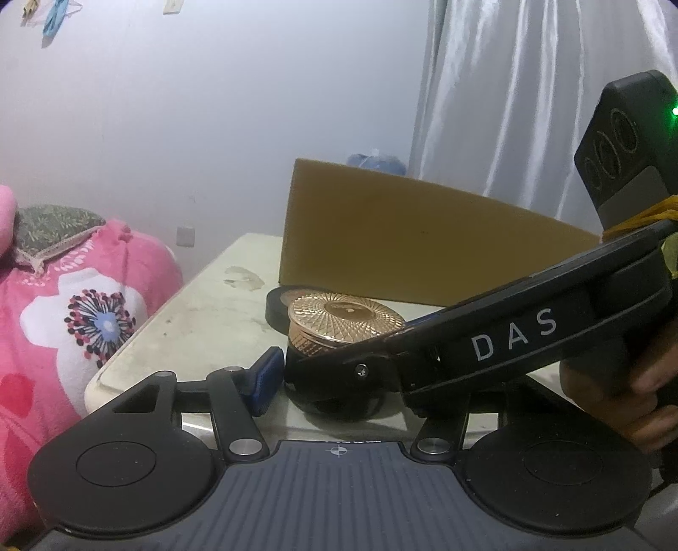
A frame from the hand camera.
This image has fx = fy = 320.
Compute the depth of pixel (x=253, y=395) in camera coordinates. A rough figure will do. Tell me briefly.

Somewhere near 4 inches.

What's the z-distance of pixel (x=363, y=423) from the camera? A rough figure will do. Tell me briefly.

Looks like 5 inches.

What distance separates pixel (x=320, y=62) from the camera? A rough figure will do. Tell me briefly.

40 inches.

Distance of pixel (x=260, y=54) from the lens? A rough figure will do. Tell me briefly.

38 inches, roughly.

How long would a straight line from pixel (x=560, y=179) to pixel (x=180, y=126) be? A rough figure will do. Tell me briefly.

49 inches or so.

